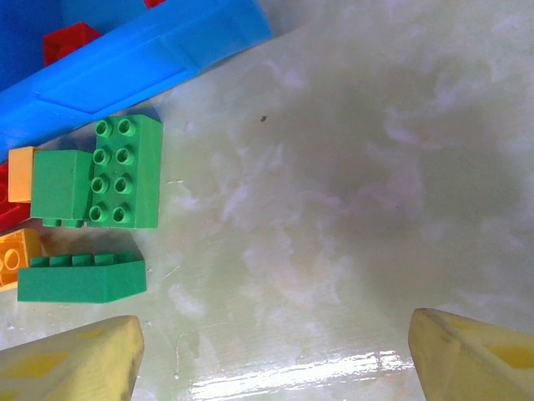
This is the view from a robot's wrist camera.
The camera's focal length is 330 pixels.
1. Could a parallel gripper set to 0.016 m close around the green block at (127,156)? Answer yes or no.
No
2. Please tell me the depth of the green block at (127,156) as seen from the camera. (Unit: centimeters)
~17.5 cm
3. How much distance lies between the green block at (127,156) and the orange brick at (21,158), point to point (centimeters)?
~7.1 cm
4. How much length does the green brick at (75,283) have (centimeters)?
~7.0 cm
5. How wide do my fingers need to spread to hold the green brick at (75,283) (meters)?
~0.025 m
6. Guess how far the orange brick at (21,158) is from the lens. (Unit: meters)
~0.189 m
